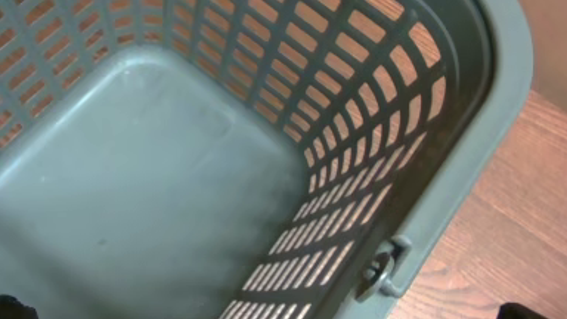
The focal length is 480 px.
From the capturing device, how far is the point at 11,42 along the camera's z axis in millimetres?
333

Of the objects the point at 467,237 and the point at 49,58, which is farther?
the point at 467,237

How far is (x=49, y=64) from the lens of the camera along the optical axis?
1.270 ft

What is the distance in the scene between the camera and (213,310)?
41.2 centimetres

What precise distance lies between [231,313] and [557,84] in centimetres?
47.3

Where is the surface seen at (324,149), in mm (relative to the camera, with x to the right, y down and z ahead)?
(35, -8, 425)

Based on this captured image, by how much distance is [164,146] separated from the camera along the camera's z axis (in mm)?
450

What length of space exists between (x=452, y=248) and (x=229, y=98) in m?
0.274

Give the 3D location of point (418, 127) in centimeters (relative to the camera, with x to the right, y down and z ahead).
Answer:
(7.7, -1.8, 27.8)

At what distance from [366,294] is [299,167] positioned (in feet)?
0.947

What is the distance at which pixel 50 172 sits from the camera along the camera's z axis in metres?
0.420

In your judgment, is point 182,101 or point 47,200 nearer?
point 47,200

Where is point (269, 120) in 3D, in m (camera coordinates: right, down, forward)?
(-0.014, -0.037, 0.460)

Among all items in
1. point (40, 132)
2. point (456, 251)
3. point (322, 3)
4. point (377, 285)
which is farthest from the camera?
point (456, 251)

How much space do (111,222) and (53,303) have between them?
3.17 inches

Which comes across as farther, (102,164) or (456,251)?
(456,251)

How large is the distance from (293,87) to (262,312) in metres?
0.185

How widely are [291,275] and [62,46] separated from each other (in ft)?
0.918

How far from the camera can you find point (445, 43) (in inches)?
9.66

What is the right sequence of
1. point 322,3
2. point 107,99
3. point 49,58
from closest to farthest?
point 322,3, point 49,58, point 107,99

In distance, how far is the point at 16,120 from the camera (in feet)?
1.295

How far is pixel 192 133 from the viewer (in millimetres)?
459

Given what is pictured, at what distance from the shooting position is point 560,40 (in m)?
0.545
